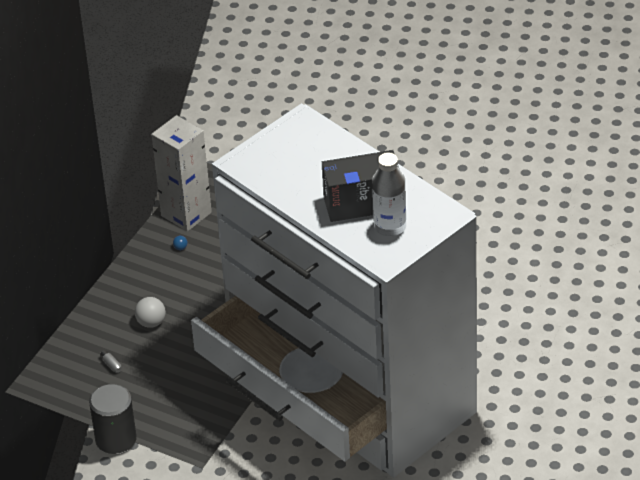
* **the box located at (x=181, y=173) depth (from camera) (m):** 4.86
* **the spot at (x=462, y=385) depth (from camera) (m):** 4.51
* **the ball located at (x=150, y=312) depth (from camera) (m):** 4.75
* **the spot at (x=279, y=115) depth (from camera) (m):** 5.20
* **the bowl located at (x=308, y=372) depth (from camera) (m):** 4.53
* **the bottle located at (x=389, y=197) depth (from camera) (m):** 4.18
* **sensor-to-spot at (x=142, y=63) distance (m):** 6.77
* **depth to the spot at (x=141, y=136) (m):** 6.56
